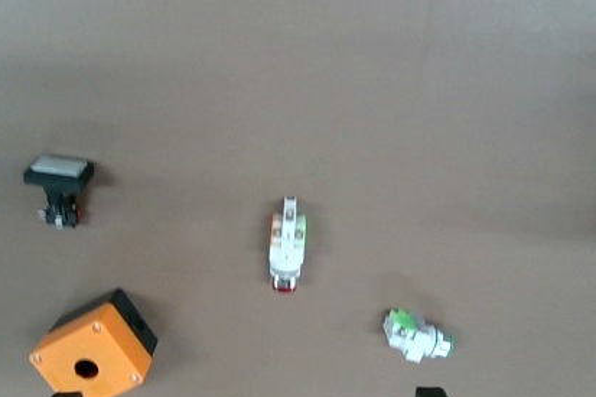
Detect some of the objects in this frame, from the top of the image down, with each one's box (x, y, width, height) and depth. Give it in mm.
- white electrical connector: [268, 198, 38, 95], 488 mm
- white green pneumatic fitting: [382, 309, 73, 53], 515 mm

